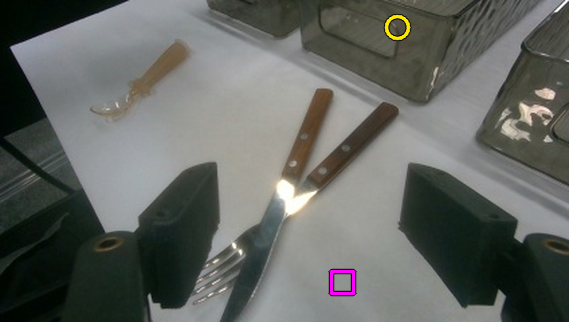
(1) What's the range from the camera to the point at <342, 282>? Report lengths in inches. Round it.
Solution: 7 inches.
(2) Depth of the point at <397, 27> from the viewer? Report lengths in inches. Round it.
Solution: 8 inches.
